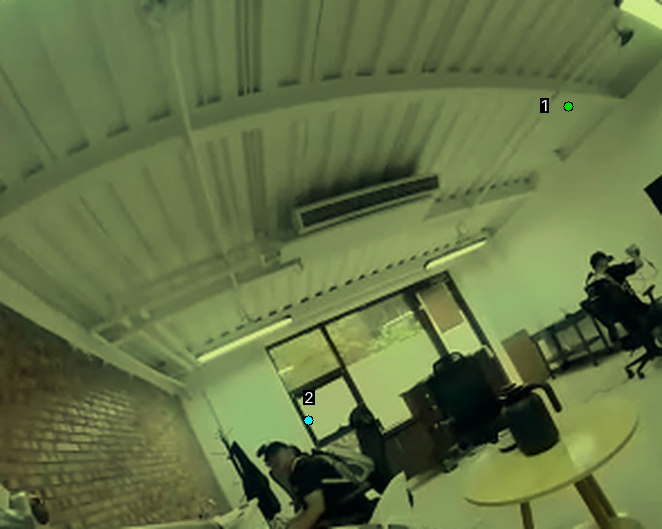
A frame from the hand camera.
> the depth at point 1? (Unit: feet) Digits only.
10.9
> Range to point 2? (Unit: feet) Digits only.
14.1
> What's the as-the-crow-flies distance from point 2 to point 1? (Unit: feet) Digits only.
16.6
